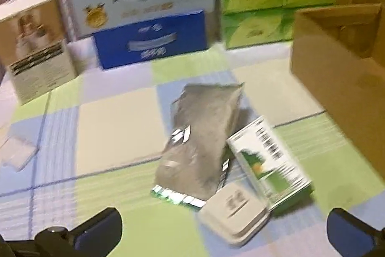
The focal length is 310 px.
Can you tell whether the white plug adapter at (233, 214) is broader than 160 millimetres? No.
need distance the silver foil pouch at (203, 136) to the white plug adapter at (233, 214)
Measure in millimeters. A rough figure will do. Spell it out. One hundred five millimetres.
